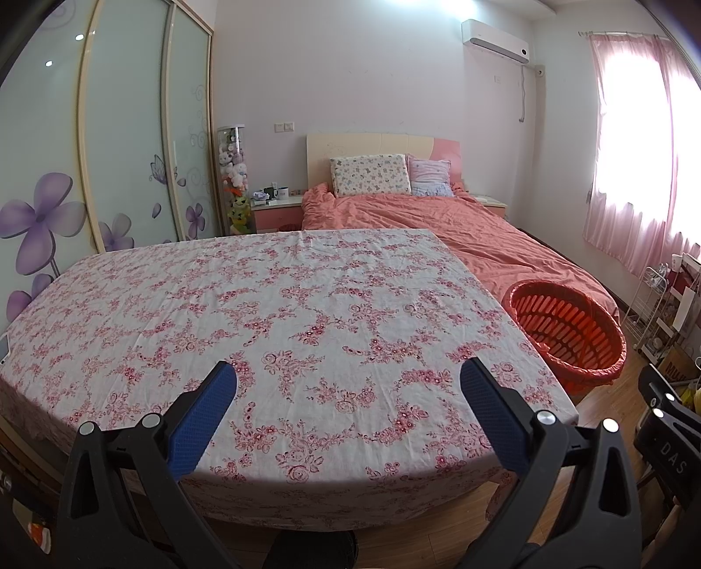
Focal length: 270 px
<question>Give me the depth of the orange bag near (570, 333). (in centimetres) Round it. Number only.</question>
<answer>45</answer>
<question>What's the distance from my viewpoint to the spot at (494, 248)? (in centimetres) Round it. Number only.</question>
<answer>128</answer>
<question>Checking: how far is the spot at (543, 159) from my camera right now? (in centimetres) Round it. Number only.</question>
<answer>228</answer>
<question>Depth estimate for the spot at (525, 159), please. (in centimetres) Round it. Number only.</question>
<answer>247</answer>
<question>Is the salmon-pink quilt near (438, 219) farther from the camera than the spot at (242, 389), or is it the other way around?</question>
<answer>salmon-pink quilt near (438, 219)</answer>
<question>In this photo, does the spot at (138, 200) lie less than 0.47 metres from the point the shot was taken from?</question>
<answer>No.</answer>
